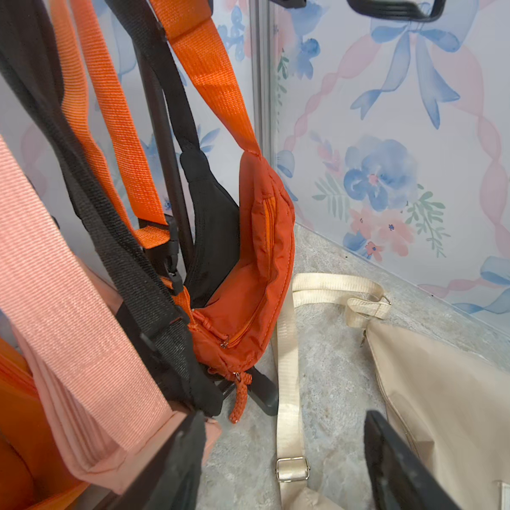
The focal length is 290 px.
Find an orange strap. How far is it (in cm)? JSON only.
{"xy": [190, 36], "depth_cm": 21.8}
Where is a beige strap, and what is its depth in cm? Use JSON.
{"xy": [352, 296], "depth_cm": 49.3}
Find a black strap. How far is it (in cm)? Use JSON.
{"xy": [12, 29], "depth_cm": 13.1}
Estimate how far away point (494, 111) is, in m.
0.391
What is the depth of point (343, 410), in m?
0.388
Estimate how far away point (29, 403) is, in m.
0.254
